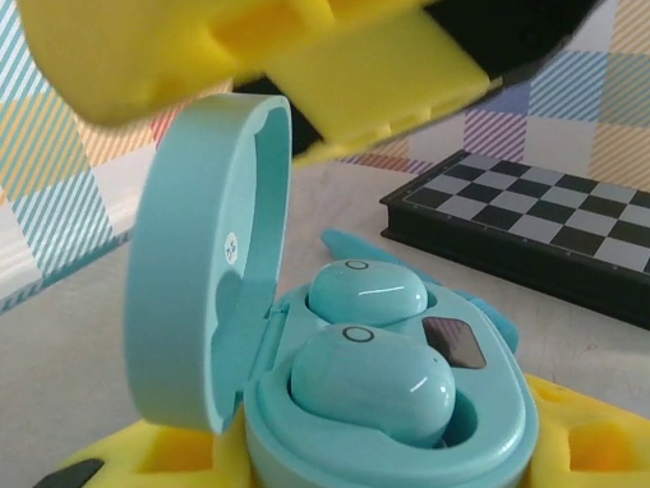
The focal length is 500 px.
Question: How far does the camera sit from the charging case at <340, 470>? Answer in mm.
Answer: It's about 51 mm away.

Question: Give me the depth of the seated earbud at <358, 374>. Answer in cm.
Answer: Roughly 5.8 cm.

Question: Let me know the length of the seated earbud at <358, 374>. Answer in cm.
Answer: It's about 2.0 cm long.

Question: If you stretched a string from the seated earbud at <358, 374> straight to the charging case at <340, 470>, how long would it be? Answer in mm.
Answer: I get 11 mm.

